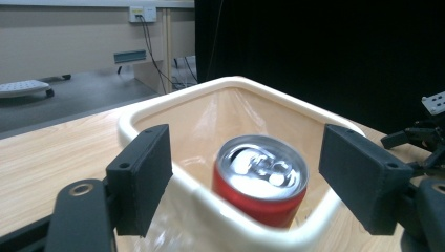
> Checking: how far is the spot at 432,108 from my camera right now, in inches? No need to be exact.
13
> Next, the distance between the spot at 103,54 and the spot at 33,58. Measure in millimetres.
336
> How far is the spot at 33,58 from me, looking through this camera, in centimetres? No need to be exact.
113
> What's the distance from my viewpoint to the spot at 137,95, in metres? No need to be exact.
1.84
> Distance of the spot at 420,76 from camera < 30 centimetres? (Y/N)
N
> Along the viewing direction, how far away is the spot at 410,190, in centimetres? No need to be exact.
7
